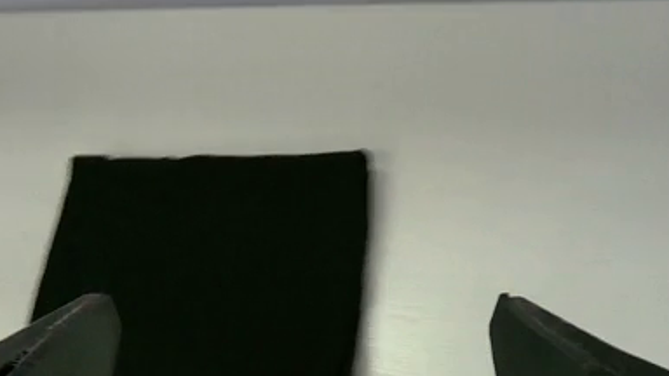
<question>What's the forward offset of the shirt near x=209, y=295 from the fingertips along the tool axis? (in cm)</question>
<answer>That'd be 23.8 cm.</answer>
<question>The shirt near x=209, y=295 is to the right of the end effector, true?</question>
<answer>no</answer>
